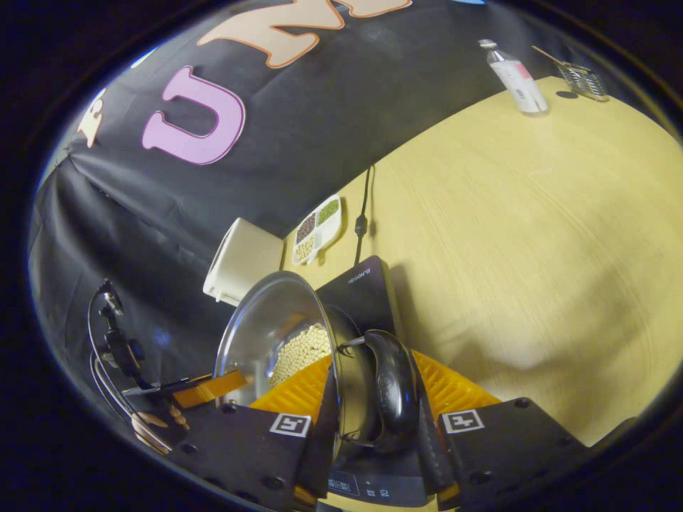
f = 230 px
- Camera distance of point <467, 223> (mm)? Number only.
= 245
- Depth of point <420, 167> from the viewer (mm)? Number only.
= 378
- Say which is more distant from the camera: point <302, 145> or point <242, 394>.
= point <302, 145>
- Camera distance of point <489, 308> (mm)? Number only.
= 177
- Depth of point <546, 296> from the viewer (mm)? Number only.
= 137
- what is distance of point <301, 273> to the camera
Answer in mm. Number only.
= 486
